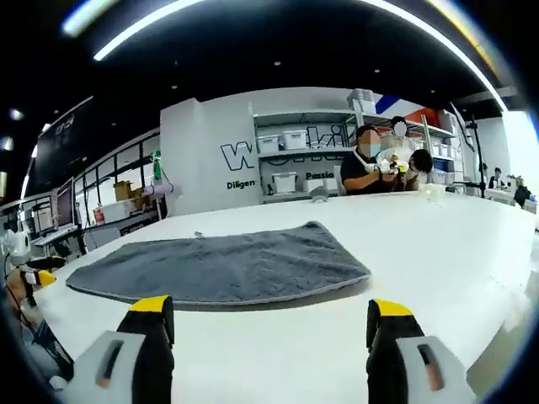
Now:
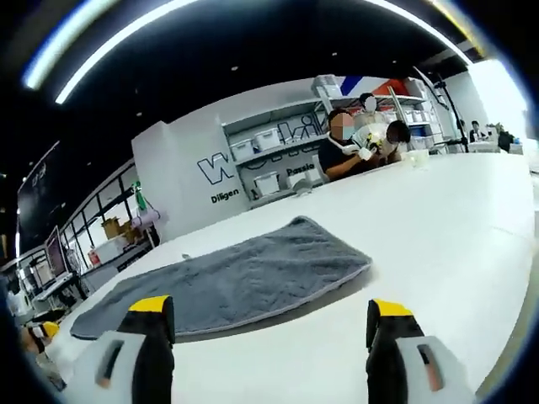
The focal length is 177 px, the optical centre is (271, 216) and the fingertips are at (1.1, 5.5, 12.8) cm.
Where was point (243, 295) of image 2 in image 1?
[254, 279]
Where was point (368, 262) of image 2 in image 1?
[367, 273]
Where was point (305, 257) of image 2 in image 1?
[313, 257]
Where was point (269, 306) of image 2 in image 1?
[277, 293]
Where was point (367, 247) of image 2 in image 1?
[370, 261]
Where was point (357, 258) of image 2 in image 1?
[358, 269]
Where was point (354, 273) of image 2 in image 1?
[355, 280]
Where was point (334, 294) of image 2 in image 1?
[335, 293]
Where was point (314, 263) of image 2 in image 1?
[321, 265]
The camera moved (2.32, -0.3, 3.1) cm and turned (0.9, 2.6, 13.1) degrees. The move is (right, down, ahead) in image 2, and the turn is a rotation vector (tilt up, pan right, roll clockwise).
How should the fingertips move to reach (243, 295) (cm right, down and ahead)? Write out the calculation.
In image 1: (254, 279)
Lens distortion: too large to triangulate
Depth ≈ 22.1 cm
Right of the camera ≈ -3.8 cm
Down from the camera ≈ 10.6 cm
From the fingertips = (right, down, depth) - fingertips = (-3.8, 10.6, 22.1) - (1.1, 5.5, 12.8) = (-4.9, 5.1, 9.3) cm
If I closed now, would that point be between the fingertips? no
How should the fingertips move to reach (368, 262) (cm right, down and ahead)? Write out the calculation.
In image 1: (367, 273)
Lens distortion: too large to triangulate
Depth ≈ 18.4 cm
Right of the camera ≈ 11.6 cm
Down from the camera ≈ 5.4 cm
From the fingertips = (right, down, depth) - fingertips = (11.6, 5.4, 18.4) - (1.1, 5.5, 12.8) = (10.5, -0.1, 5.6) cm
If I closed now, would that point be between the fingertips? no
